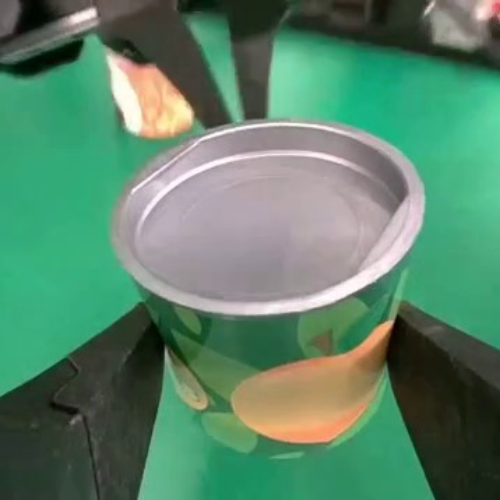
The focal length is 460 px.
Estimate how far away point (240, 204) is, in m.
0.106
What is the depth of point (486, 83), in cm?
41.6
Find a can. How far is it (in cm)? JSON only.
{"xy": [267, 280], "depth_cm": 9.1}
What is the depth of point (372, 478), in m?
0.210
